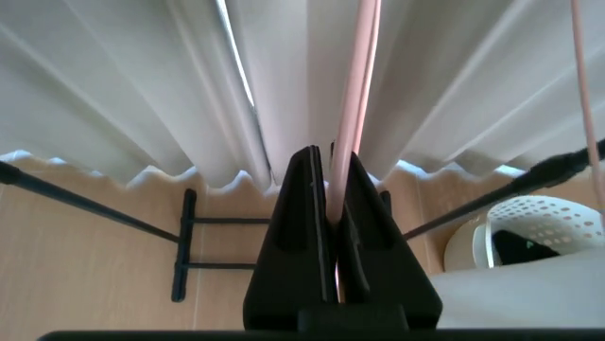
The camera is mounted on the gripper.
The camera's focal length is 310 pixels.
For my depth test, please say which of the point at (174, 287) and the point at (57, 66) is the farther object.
The point at (174, 287).
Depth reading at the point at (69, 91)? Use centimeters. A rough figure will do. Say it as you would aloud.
Sixty-eight centimetres.
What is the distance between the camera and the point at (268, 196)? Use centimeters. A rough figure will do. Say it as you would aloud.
One hundred twenty-four centimetres.
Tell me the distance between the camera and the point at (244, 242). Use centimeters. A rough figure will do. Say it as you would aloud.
One hundred seventeen centimetres.
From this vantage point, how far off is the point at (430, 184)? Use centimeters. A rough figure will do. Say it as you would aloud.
One hundred twenty-seven centimetres.
